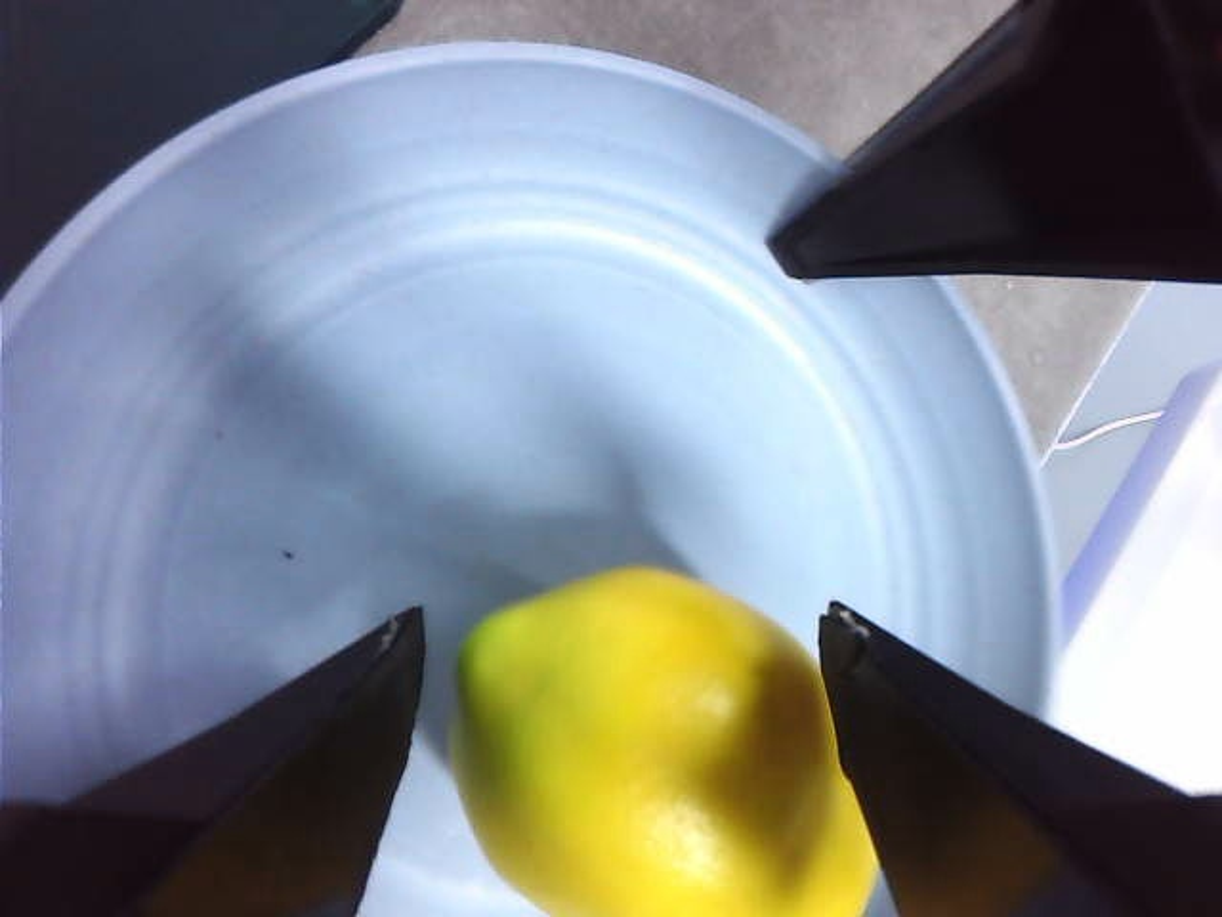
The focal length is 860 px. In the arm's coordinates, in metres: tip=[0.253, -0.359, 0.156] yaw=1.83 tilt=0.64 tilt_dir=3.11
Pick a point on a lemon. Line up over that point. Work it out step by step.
Lemon: at (659, 755)
Spot straight below the gripper: (625, 635)
Offset right in the image ≈ 0.003 m
Offset up in the image ≈ -0.017 m
Image right, in the arm's axes = (cos(yaw), sin(yaw)) = (cos(1.83), sin(1.83)) = (-0.256, 0.967)
Image up, in the arm's axes = (-sin(yaw), cos(yaw)) = (-0.967, -0.256)
Move = offset right × image right + offset up × image up = 0.003 × (-0.256, 0.967) + (-0.017) × (-0.967, -0.256) = (0.016, 0.007) m
Target = tip + move = (0.253, -0.359) + (0.016, 0.007) = (0.269, -0.352) m
Length of the move = √(0.016² + 0.007²) = 0.017 m
Already lined up (within 0.02 m)? 0.017 < 0.02, so yes
